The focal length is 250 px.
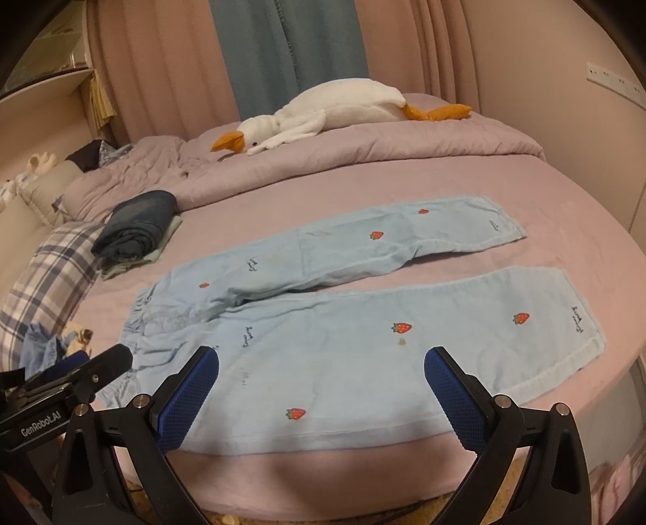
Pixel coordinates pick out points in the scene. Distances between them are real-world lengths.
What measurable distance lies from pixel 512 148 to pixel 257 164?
80.8cm

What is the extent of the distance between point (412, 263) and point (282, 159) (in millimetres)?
472

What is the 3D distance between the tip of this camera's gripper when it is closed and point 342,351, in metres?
0.14

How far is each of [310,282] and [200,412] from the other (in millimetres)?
210

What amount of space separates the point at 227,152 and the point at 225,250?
60.6cm

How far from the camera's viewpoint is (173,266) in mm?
462

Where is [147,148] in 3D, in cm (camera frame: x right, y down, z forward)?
(-91.3, -67.3, 94.3)

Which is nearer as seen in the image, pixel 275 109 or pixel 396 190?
pixel 396 190

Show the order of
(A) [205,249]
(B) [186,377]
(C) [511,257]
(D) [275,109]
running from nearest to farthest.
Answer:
(B) [186,377]
(C) [511,257]
(A) [205,249]
(D) [275,109]

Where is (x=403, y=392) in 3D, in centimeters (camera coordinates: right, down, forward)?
(7.8, 11.1, 21.2)

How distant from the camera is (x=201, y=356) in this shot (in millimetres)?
98

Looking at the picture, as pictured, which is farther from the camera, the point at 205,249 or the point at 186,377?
the point at 205,249

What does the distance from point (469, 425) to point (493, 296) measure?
10.07 inches

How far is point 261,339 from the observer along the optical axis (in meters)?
0.29

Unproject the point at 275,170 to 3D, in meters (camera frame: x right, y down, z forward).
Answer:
(-0.123, -0.284, 0.617)

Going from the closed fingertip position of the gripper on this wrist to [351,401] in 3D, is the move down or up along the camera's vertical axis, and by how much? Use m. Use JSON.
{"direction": "down", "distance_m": 0.082}

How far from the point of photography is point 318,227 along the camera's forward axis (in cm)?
40.2

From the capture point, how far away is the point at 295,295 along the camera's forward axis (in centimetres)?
32.6

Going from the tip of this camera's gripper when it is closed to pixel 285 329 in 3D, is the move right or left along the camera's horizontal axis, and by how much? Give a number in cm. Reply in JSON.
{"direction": "left", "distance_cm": 4.5}

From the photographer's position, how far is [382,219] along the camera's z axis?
1.238 ft

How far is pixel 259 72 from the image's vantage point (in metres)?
1.00

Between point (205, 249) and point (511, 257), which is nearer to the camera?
point (511, 257)

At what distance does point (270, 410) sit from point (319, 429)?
0.176ft

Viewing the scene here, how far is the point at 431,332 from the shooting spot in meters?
0.25

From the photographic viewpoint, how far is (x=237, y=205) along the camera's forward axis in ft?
1.94

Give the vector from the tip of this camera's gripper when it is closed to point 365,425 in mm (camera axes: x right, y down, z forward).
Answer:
(39, 99, 67)

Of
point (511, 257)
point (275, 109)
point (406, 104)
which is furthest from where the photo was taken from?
point (275, 109)
